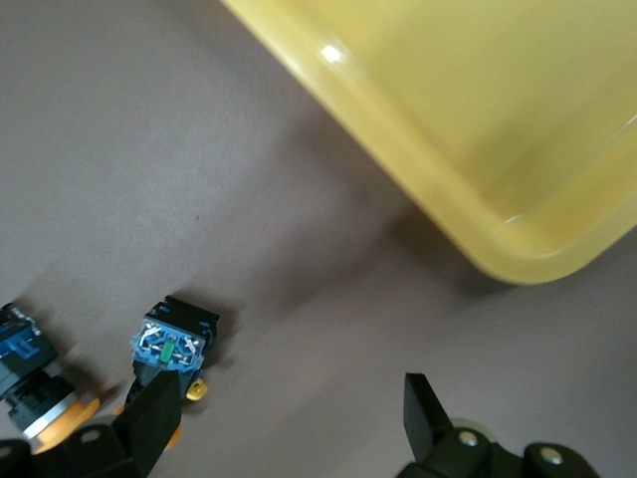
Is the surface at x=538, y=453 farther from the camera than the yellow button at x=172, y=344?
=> no
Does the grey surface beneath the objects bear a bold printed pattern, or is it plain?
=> The grey surface is plain, with no bold printed pattern.
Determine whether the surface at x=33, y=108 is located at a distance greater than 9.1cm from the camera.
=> yes
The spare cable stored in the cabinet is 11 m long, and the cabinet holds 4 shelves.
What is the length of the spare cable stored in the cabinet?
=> The spare cable is 11 m long.
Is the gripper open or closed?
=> The gripper is open.
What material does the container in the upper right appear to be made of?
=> The container appears to be made of smooth, glossy plastic.
